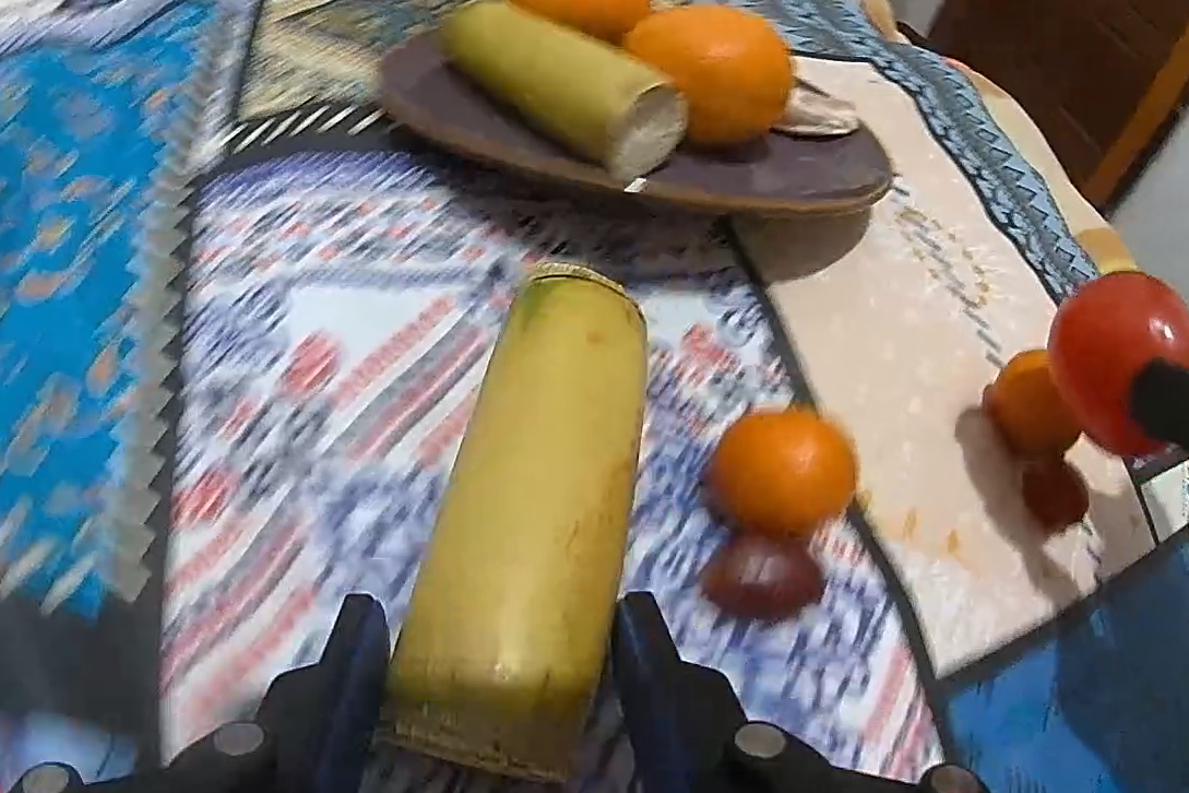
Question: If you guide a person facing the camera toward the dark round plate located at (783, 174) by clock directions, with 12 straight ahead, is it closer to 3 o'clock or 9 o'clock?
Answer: 9 o'clock

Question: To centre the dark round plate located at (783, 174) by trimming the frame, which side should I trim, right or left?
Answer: left

